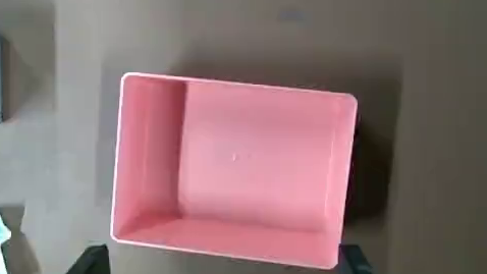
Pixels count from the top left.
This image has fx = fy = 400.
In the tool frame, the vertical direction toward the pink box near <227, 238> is down.
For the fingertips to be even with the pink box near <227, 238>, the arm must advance 16.0 in.
